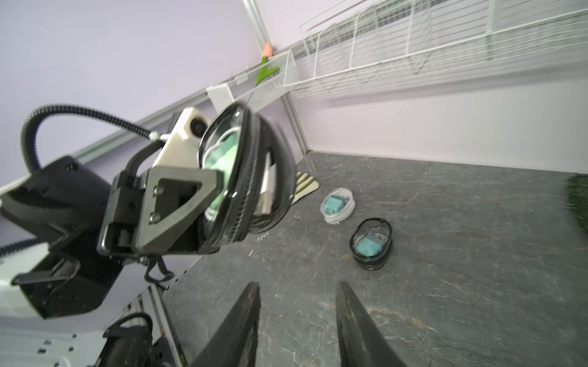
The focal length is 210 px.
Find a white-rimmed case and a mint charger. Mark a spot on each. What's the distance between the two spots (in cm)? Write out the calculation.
White-rimmed case: at (337, 207), depth ≈ 54.4 cm
Mint charger: at (222, 158), depth ≈ 15.0 cm
Gap in the image plane ≈ 18.6 cm
Depth gap = 54.4 − 15.0 = 39.4 cm
Straight-line distance = √(gap in the image plane² + depth gap²) = √(18.6² + 39.4²) = 43.6 cm
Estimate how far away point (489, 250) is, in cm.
36.4
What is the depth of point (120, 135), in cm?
53.6
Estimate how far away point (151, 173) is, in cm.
15.9
